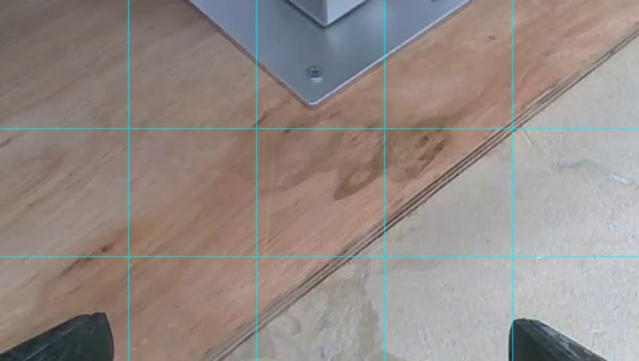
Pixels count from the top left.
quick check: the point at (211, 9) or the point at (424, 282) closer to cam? The point at (424, 282)
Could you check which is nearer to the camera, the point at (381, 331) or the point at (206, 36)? The point at (381, 331)
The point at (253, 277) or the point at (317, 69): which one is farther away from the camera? The point at (317, 69)
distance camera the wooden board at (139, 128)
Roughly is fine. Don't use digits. Twenty-eight centimetres
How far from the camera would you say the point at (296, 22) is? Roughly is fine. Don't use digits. Thirty-one centimetres
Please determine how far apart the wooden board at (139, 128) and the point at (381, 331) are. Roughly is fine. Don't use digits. Thirteen centimetres
